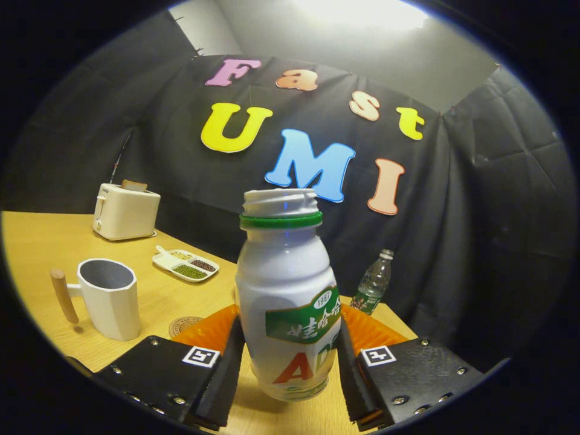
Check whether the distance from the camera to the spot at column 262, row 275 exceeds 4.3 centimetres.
Yes
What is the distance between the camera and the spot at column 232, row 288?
~40.0 centimetres
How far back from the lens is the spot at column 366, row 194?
~69.6 centimetres
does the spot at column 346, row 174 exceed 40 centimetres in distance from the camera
Yes
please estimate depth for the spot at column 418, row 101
~68.7 centimetres
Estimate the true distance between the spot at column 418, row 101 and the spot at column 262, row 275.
~116.5 centimetres
